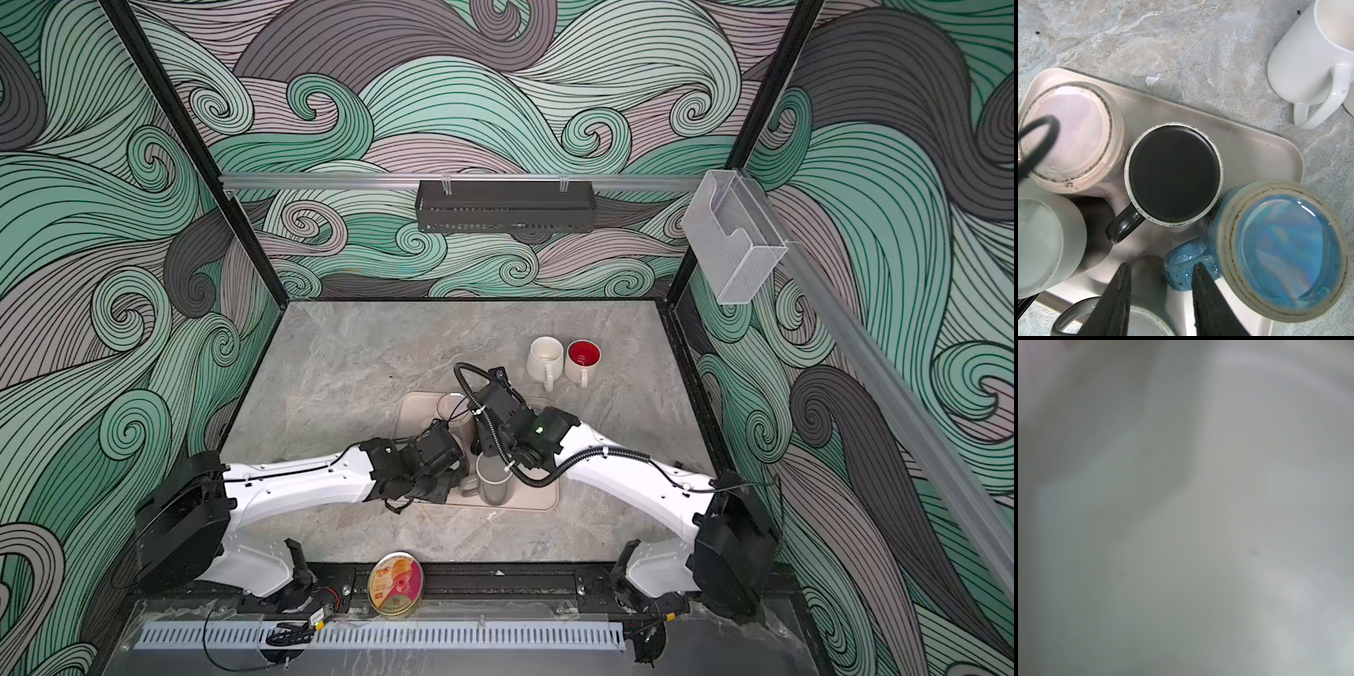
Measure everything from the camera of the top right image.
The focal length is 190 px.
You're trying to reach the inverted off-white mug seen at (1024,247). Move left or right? left
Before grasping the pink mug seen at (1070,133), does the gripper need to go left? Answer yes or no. yes
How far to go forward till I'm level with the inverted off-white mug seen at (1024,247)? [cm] 3.9 centimeters
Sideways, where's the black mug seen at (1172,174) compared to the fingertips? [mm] right: 11 millimeters
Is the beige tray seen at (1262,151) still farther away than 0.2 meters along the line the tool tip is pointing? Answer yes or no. no
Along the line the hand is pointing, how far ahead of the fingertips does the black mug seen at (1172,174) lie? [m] 0.075 meters
